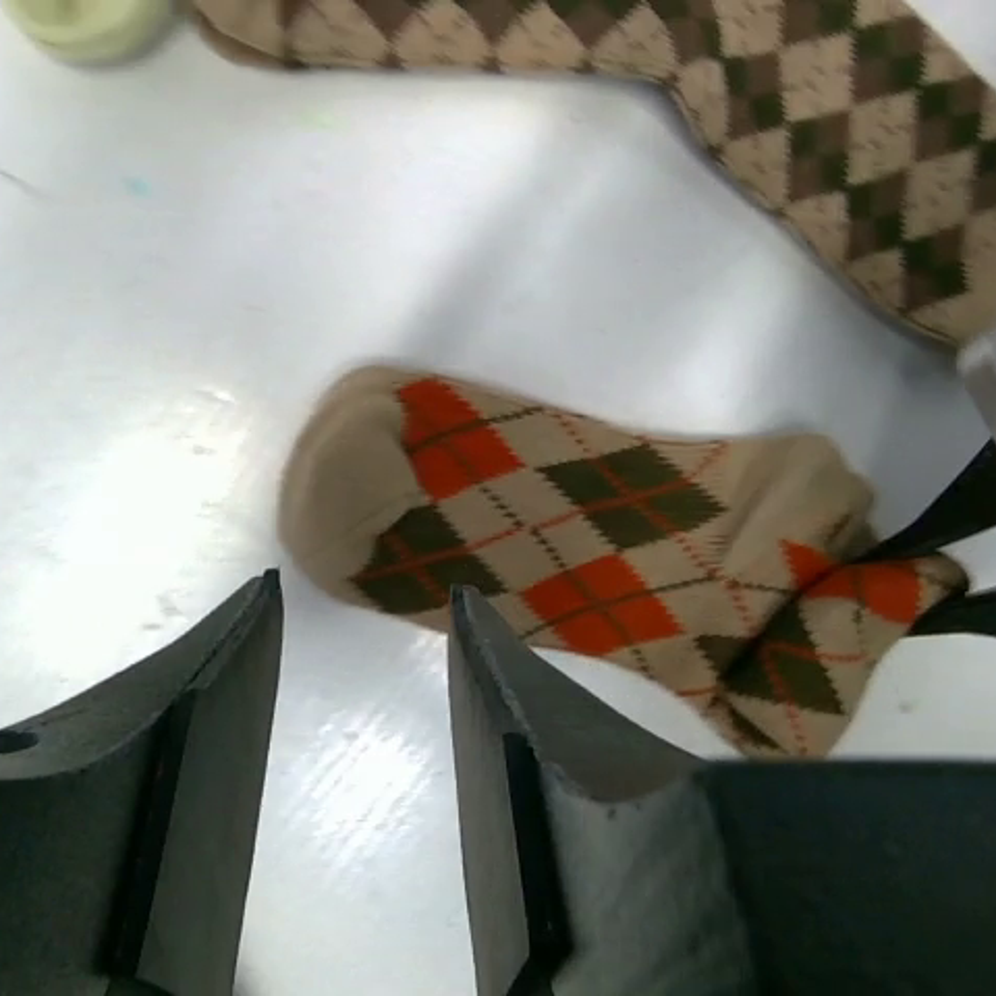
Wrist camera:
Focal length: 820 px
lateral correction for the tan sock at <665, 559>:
right
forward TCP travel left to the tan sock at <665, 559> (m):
0.070
